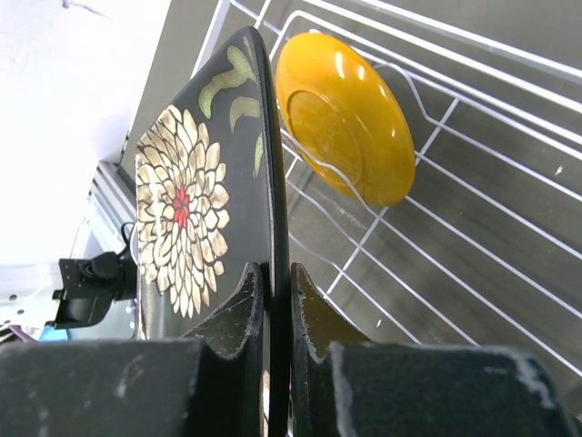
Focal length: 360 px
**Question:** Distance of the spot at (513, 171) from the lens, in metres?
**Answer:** 0.262 metres

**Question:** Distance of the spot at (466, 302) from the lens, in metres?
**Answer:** 0.281 metres

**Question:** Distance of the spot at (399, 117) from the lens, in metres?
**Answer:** 0.220 metres

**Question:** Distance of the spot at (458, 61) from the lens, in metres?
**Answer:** 0.286 metres

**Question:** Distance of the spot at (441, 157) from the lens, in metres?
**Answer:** 0.295 metres

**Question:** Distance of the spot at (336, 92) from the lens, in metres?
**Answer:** 0.234 metres

